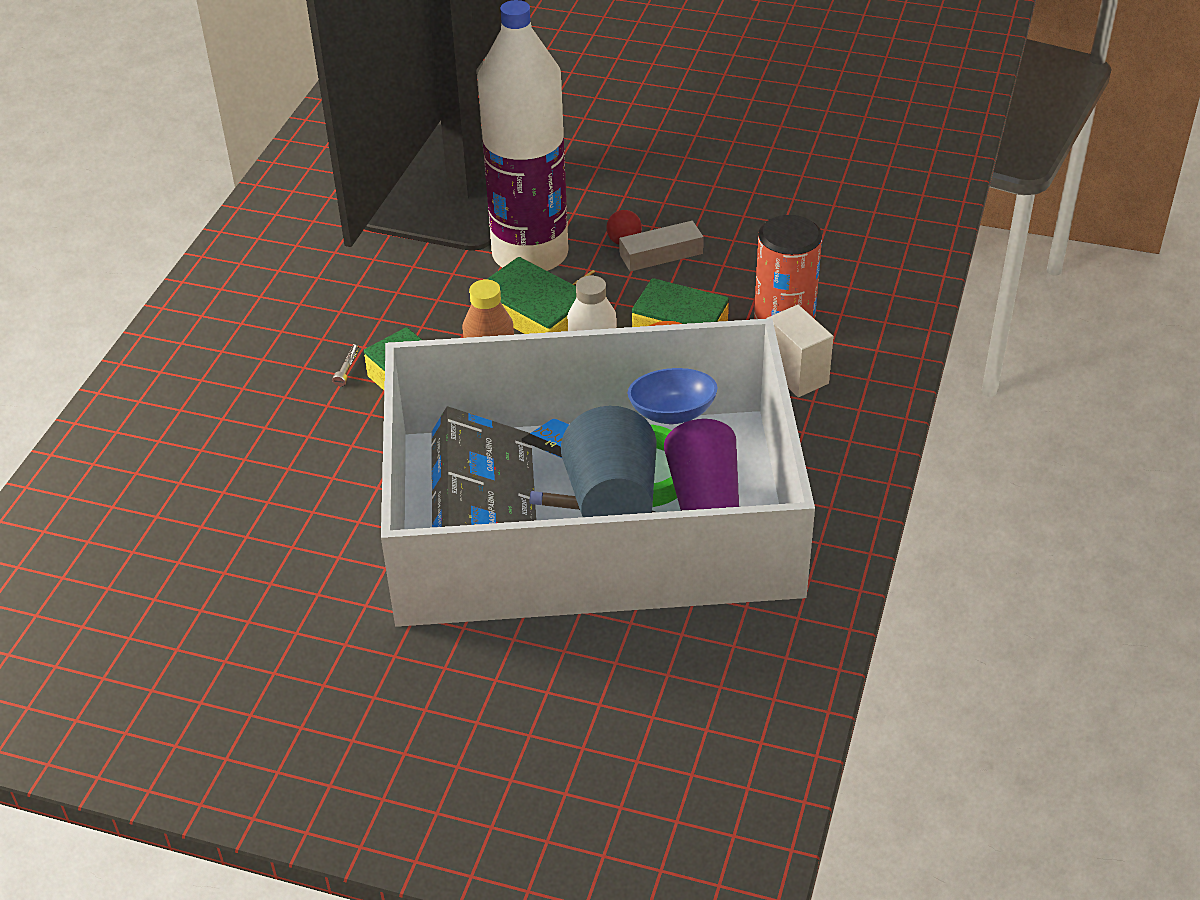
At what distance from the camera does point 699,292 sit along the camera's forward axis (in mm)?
1855

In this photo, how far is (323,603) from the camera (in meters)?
1.60

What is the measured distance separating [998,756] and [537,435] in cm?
111.1

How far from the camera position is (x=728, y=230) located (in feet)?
6.55

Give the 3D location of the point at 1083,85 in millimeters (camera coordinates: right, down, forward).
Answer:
(816, -615, 2906)

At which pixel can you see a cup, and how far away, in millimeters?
[610, 461], 1556 millimeters

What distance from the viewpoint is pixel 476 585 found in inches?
60.97

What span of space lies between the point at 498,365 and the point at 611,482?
22.7 centimetres

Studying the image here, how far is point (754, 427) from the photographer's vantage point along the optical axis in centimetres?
175.5

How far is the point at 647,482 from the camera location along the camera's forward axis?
1.56m

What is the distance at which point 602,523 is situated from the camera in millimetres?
1504

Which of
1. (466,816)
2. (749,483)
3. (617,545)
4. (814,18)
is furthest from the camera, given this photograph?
(814,18)

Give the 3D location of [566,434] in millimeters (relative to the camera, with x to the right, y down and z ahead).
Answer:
(-32, -15, 1625)

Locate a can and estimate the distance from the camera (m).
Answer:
[787,265], 1.783 m

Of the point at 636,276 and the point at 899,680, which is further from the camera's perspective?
the point at 899,680

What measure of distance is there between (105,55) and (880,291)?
256.4 centimetres

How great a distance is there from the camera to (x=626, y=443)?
1.58 m

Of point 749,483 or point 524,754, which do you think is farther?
point 749,483

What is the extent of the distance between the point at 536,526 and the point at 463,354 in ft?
0.85
